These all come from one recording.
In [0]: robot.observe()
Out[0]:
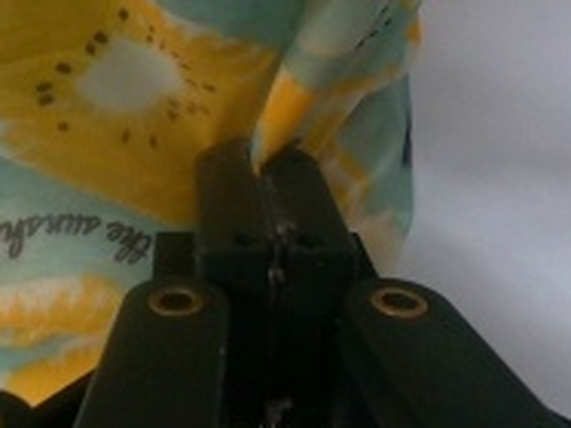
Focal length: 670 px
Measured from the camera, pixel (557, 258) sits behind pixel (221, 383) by 3 inches.
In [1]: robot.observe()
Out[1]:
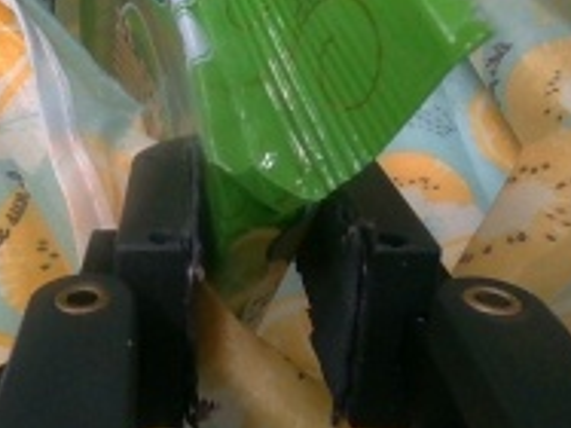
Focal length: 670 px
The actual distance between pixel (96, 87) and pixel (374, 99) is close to 3 inches.
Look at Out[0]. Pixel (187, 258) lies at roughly 4 inches from the camera.
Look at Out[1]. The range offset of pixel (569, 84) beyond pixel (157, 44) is 4 inches.
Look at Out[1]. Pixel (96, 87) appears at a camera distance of 6 inches.
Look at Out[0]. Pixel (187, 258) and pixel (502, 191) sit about 3 inches from each other.
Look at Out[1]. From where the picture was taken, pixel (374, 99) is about 3 inches away.
